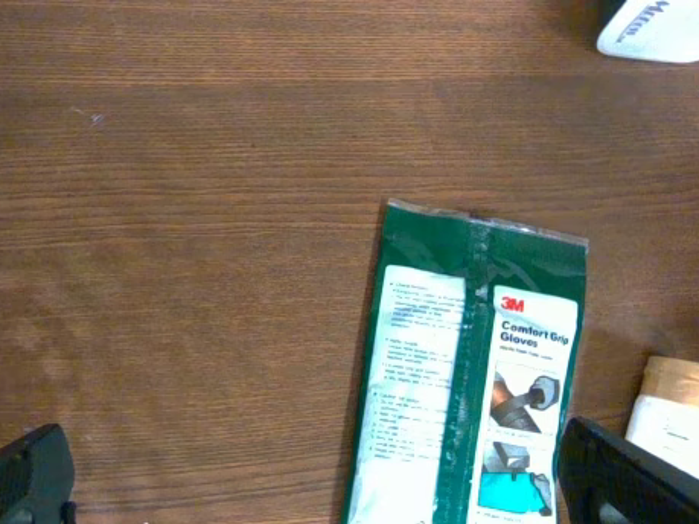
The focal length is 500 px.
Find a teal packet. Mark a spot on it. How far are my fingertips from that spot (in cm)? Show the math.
Where the fingertips would meet: at (313, 450), depth ≈ 9.5 cm
Teal packet: at (477, 305), depth ≈ 31.4 cm
Ahead = object depth − fingertip depth = 31.4 − 9.5 = 21.9 cm
Right of the fingertips ≈ 10.2 cm
Down from the fingertips ≈ -1.5 cm
Total distance = √(ahead² + right² + down²) = √(21.9² + 10.2² + (-1.5)²) = 24.2 cm
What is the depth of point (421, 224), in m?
0.329
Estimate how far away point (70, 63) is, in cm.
32.8
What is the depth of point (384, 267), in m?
0.320
